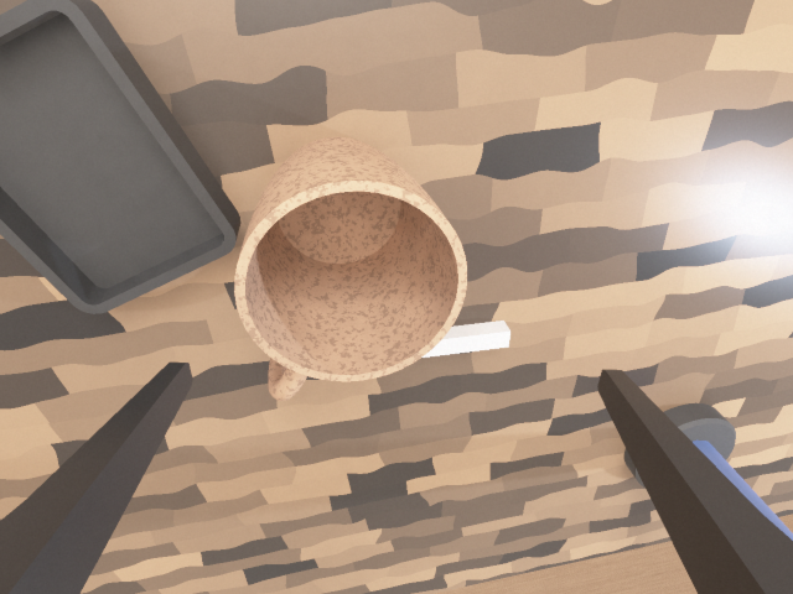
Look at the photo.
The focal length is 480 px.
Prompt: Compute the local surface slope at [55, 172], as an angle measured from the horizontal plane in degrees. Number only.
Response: 0

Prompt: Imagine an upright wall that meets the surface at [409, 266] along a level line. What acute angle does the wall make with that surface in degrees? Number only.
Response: 6

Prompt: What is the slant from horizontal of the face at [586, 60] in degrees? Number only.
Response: 0

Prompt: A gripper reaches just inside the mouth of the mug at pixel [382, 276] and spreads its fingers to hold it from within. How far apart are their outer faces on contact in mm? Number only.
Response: 78

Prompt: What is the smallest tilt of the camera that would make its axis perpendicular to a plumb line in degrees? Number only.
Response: 57

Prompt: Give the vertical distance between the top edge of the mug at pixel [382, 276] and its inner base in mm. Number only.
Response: 86

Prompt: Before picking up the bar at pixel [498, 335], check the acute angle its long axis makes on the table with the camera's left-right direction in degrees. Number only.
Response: 1

